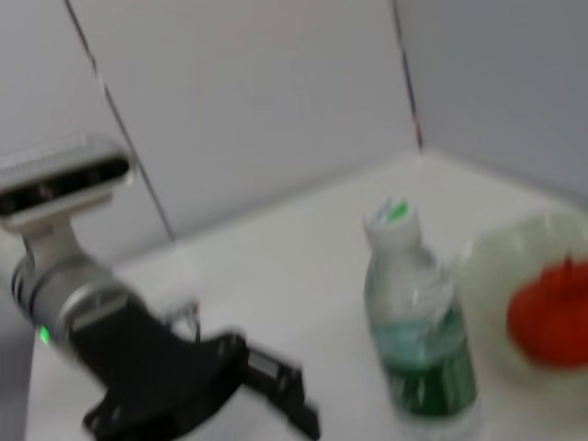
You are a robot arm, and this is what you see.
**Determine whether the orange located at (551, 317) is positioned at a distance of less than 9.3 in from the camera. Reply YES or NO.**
NO.

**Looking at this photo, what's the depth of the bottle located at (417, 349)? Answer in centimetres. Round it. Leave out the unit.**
34

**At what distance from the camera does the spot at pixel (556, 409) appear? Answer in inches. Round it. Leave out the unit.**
15

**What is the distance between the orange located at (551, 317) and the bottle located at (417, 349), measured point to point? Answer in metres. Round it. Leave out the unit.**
0.12

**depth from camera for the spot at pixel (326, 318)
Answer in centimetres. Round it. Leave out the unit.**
53

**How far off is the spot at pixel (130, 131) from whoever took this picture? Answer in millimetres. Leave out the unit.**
746

